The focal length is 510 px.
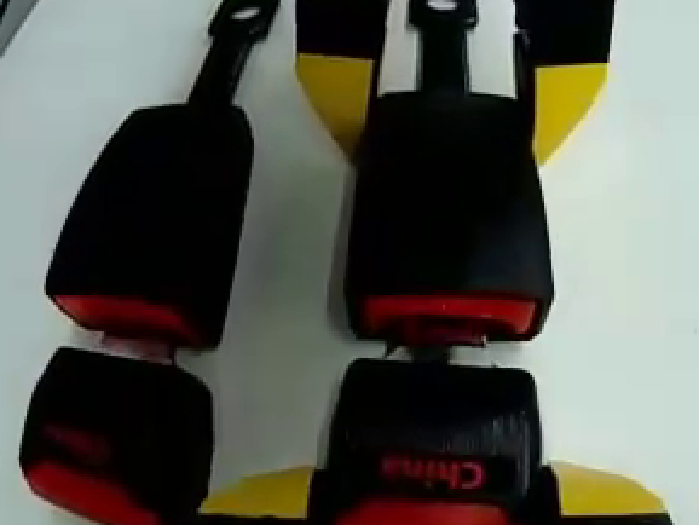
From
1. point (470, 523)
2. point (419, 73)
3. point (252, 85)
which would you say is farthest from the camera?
point (252, 85)

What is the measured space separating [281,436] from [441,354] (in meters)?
0.05

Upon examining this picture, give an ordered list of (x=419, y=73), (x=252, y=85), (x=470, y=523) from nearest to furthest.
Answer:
(x=470, y=523)
(x=419, y=73)
(x=252, y=85)

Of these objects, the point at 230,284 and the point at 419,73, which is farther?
the point at 419,73

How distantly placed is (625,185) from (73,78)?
240 millimetres

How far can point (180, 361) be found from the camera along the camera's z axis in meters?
0.15

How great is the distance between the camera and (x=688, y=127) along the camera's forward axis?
167 millimetres

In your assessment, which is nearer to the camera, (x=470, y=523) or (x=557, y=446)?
(x=470, y=523)

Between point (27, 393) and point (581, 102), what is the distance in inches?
7.74

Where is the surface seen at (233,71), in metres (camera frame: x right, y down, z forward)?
(-0.045, -0.072, 0.183)

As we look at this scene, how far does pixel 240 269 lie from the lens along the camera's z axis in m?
0.16

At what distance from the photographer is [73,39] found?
8.72 inches

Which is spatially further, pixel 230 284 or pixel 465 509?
pixel 230 284

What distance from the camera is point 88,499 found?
10.8 centimetres

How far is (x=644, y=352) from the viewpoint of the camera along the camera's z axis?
135mm

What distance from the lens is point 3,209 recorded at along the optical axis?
7.08 inches

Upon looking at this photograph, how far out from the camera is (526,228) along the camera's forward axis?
12.1cm

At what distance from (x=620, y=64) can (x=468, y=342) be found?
0.14 meters

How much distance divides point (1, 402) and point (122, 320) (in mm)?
72

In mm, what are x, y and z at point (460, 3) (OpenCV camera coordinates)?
(42, -103, 182)

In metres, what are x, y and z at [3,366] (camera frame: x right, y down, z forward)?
(-0.125, 0.037, 0.151)

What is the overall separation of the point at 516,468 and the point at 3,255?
0.19m

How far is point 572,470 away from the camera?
0.10 meters
